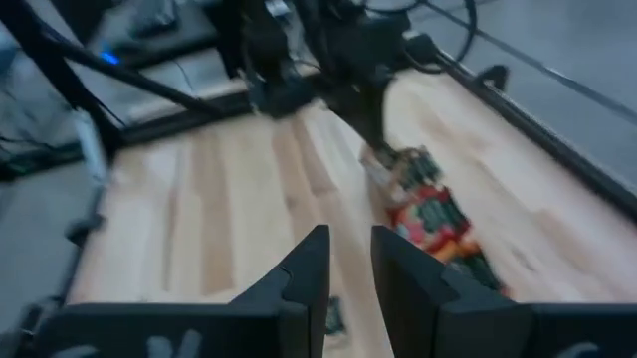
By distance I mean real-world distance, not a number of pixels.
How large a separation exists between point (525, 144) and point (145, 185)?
0.65 meters

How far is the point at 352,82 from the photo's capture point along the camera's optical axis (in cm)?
33.0

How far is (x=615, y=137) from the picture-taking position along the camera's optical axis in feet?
5.48

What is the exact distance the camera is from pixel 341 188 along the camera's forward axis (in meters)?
0.51

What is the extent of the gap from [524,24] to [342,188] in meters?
3.09

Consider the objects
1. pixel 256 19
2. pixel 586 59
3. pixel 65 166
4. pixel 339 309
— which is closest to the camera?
pixel 339 309

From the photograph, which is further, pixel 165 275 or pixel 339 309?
pixel 165 275

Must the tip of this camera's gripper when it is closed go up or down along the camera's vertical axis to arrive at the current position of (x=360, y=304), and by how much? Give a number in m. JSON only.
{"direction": "down", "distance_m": 0.124}

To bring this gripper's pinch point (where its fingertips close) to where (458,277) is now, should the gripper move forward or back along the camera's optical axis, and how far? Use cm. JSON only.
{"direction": "back", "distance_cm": 4.0}

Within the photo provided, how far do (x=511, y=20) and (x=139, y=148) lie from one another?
3.24m

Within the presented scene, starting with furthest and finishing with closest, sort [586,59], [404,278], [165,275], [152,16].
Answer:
[586,59], [152,16], [165,275], [404,278]

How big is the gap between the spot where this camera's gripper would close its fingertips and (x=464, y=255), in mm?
260

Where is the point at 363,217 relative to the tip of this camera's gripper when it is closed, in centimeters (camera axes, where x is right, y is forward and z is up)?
(5.2, 35.2, -3.2)

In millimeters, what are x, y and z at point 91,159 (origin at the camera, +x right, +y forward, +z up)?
(-437, 612, 42)

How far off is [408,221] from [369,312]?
11.5cm

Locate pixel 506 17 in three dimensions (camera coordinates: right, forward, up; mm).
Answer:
(1661, 2860, 1469)

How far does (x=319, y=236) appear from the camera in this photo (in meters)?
0.10

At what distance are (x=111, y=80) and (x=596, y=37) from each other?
3151 mm

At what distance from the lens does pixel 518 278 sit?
1.197 ft

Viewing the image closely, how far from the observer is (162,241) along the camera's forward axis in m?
0.49

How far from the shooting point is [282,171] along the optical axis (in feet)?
1.82

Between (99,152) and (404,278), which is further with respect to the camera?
(99,152)

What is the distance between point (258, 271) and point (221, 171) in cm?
22.9

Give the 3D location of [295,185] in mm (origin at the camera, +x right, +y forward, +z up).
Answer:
(-41, 527, -6)

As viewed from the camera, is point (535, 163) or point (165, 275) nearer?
point (165, 275)

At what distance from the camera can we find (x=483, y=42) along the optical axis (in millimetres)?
2649

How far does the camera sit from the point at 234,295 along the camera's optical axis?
16.01 inches
